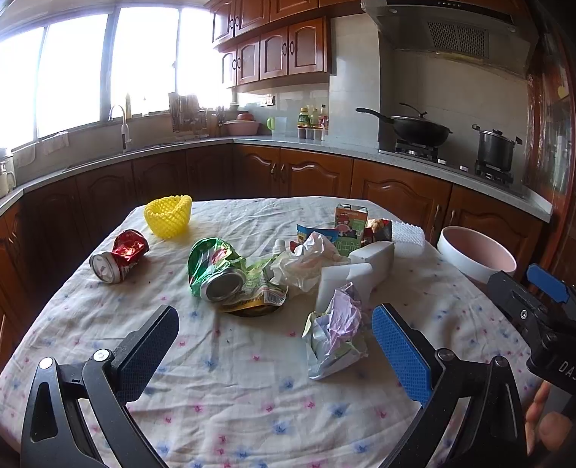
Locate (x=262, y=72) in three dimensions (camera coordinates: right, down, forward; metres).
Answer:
(-0.171, -1.199, 1.428)

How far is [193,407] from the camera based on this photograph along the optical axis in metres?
0.137

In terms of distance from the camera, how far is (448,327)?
213mm

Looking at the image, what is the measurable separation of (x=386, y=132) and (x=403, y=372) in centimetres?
132.8

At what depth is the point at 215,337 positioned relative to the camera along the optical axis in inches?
8.24

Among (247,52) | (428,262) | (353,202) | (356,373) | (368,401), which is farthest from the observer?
(247,52)

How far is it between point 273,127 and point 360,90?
0.757m

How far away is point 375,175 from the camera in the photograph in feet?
3.034

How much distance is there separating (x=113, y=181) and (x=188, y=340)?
3.993ft

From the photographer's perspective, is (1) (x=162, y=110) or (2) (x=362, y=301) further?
(1) (x=162, y=110)

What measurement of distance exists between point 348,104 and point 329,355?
53.13 inches

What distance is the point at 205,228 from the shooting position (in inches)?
17.12

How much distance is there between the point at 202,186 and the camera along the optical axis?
1.424 metres

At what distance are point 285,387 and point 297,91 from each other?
192.3 cm

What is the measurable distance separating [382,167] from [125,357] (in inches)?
39.37

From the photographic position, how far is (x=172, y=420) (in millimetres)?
121

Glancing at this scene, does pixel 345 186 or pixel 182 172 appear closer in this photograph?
pixel 345 186

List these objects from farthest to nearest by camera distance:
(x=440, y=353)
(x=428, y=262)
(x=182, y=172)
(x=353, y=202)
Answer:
1. (x=182, y=172)
2. (x=353, y=202)
3. (x=428, y=262)
4. (x=440, y=353)

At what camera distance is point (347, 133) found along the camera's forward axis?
49.14 inches

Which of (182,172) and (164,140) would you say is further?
(164,140)

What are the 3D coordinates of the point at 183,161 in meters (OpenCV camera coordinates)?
(-0.632, -0.447, 1.290)

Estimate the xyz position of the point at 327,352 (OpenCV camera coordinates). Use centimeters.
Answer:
(3.2, 9.3, 16.7)

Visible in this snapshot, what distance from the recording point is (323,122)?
1.448 metres
